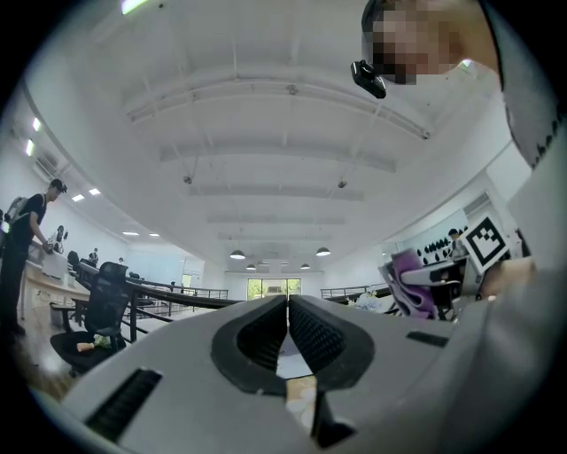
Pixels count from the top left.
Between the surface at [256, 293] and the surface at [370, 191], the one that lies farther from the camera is the surface at [256, 293].
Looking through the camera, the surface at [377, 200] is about 12.2 ft away.
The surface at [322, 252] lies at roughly 14.8 ft from the camera.
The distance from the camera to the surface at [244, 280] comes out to 18.8 ft.
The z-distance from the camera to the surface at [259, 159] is 9.1 ft.
